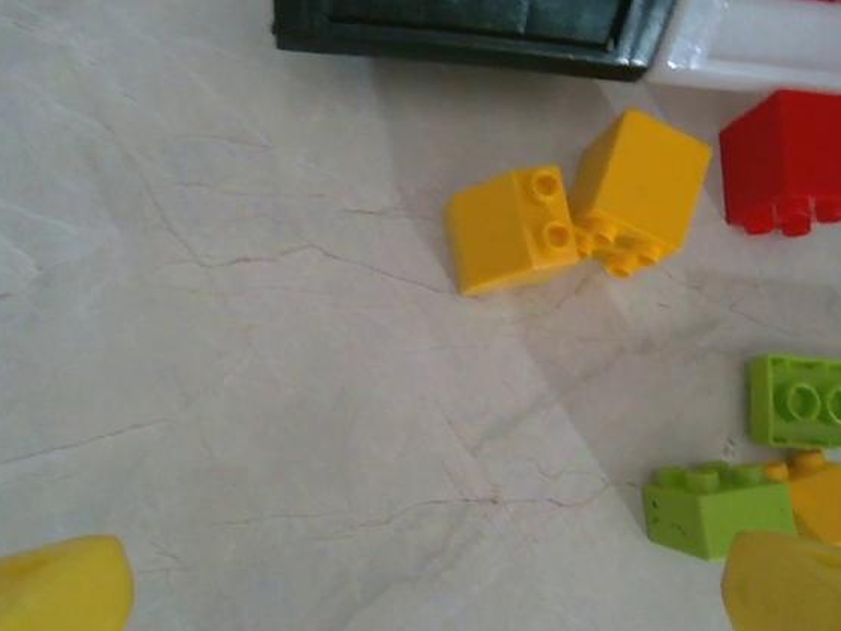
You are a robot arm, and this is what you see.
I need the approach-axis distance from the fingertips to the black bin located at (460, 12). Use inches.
5.3in

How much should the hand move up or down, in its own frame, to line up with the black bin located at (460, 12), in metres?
0.083m up

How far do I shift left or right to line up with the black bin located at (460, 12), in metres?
0.011m right

